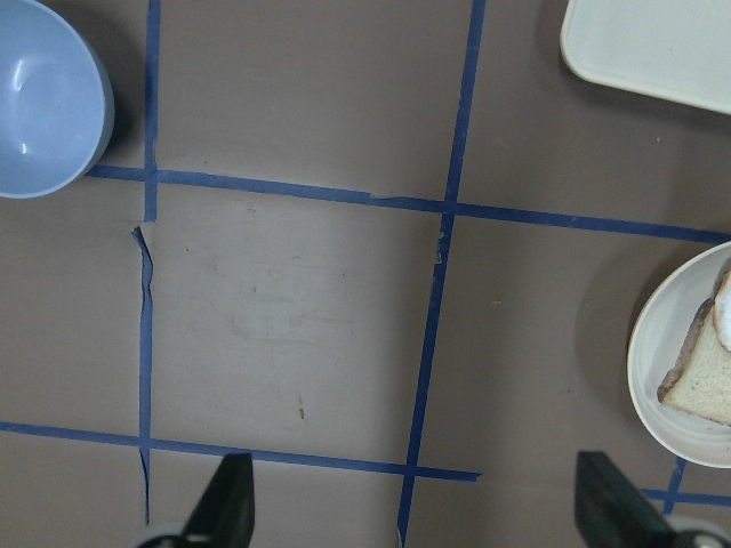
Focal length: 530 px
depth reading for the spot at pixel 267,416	46.9 centimetres
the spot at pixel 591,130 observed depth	41.3 centimetres
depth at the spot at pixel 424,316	44.8 centimetres
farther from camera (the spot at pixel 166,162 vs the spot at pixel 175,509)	the spot at pixel 175,509
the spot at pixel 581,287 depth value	44.1 centimetres
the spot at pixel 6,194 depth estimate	38.0 centimetres
